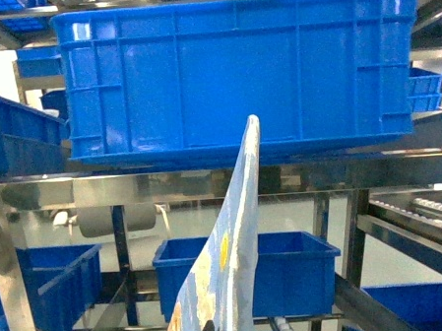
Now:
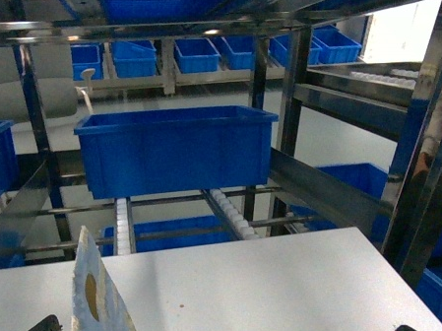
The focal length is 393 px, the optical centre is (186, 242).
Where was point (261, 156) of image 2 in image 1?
[325, 290]
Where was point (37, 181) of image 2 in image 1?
[117, 299]
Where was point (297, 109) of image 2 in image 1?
[361, 238]
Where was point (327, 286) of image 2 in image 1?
out of view
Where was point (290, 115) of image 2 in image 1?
[355, 243]
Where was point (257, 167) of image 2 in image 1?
[321, 301]
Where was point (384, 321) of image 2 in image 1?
out of view
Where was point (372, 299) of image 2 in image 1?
out of view
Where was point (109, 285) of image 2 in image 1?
out of view
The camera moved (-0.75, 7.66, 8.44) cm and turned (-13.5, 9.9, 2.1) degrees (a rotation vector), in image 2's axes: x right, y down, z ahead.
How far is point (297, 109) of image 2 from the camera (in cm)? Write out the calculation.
Match in image 1: (361, 238)
Lens distortion: small
Corrected for the turn = (361, 238) rotated by (13.5, -9.9, -2.1) degrees = (287, 141)
Parallax in y = 141 - 109 = 32 px
Pixels from centre = 141 - 242 = -101 px
Depth = (focal length × move down - pixels from centre × move ahead) / parallax = (393 × 7.66 - (-101) × 8.44) / 32 = (3010.38 - (-852.44)) / 32 = 3862.82 / 32 = 120.7 cm
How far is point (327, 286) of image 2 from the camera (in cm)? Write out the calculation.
Match in image 1: out of view, so can't triangulate
Depth by eye ≈ 48.3 cm
